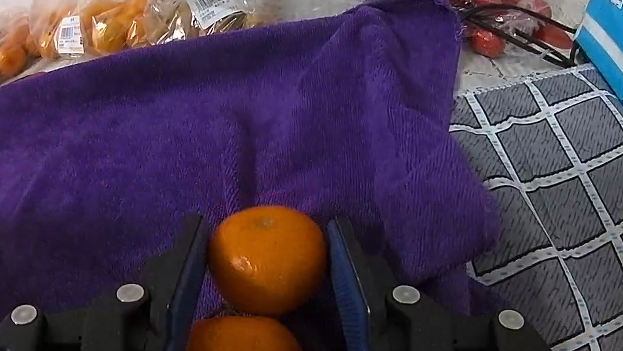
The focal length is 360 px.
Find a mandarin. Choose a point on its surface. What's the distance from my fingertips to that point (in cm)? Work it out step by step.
Where the fingertips would meet: at (270, 234), depth ~ 12.9 cm
Mandarin: at (268, 263), depth ~ 10.0 cm
Forward = object depth - fingertip depth = 10.0 - 12.9 = -2.9 cm
Right of the fingertips ~ -0.1 cm
Down from the fingertips ~ 0.1 cm
Straight-line distance = sqrt(forward**2 + right**2 + down**2) = sqrt((-2.9)**2 + (-0.1)**2 + 0.1**2) = 2.9 cm
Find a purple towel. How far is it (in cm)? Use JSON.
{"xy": [172, 134], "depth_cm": 20.6}
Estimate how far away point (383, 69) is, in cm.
16.4
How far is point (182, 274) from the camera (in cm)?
8.7
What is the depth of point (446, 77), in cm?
18.9
